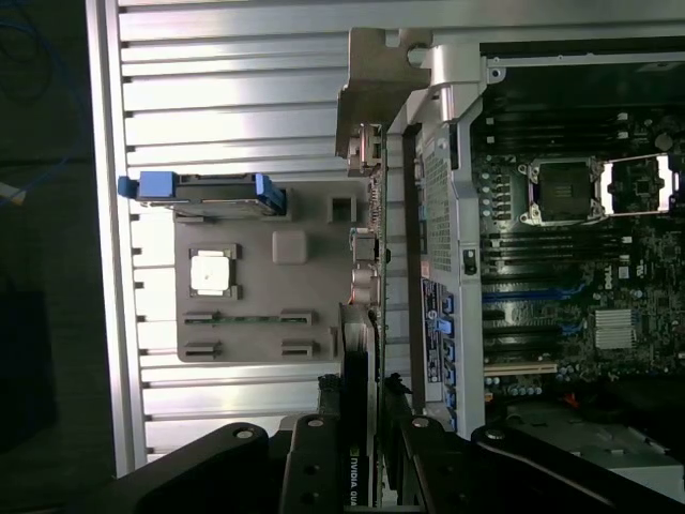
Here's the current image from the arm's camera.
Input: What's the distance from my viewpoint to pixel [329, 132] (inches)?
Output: approximately 19.3 inches
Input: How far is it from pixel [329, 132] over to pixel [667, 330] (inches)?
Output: approximately 17.9 inches
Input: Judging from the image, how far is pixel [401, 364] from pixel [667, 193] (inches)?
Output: approximately 13.1 inches
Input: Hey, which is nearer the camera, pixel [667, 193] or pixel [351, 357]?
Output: pixel [351, 357]
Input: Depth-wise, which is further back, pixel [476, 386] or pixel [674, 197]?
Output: pixel [674, 197]
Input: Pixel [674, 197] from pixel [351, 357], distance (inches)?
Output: approximately 20.2 inches
